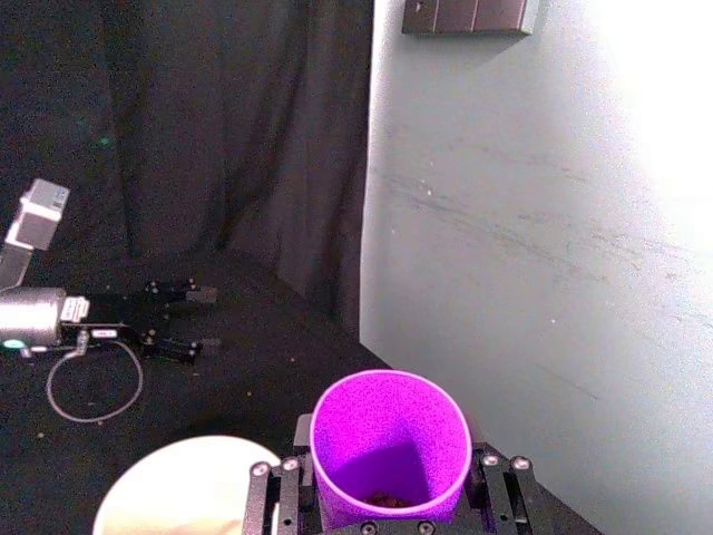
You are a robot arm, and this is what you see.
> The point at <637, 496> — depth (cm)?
about 67.9 cm
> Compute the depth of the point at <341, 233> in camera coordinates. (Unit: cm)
about 99.4 cm
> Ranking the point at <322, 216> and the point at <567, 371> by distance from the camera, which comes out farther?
the point at <322, 216>
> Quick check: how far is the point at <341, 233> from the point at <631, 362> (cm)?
about 60.3 cm
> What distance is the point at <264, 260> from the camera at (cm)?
about 104.3 cm
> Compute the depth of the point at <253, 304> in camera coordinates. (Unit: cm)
about 75.3 cm
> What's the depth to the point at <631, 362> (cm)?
about 65.2 cm
